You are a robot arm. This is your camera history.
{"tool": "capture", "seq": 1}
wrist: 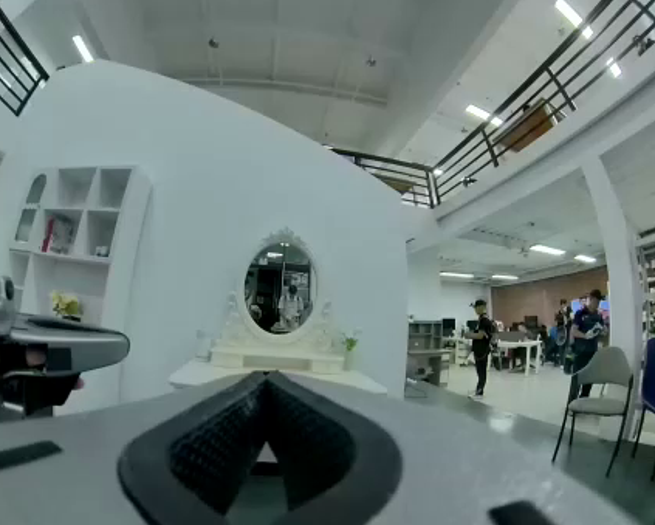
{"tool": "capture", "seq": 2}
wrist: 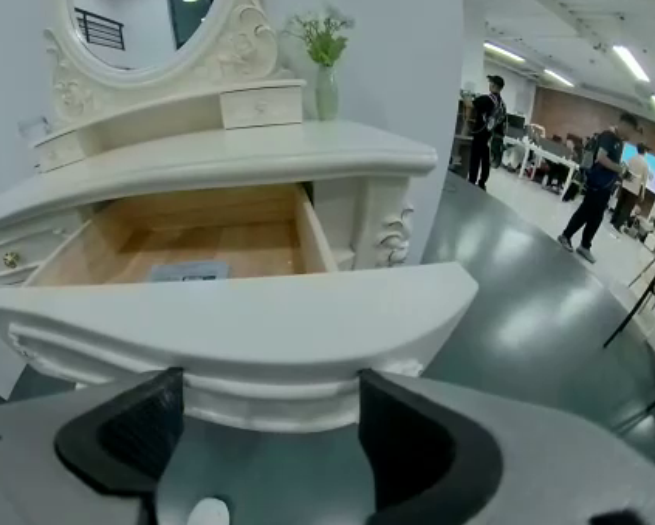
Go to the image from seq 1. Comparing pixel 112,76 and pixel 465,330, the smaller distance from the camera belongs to pixel 112,76.
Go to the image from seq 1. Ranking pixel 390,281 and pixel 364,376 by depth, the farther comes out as pixel 390,281.
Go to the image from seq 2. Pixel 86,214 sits 21 cm from the camera.
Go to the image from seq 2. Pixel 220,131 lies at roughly 43 cm from the camera.
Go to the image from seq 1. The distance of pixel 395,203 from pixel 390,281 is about 62 cm.
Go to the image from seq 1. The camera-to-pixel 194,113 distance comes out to 147 cm.
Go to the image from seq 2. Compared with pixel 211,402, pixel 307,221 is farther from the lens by 16 cm.
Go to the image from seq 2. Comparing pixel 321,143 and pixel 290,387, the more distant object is pixel 321,143.
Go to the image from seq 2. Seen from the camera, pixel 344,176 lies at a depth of 25 cm.
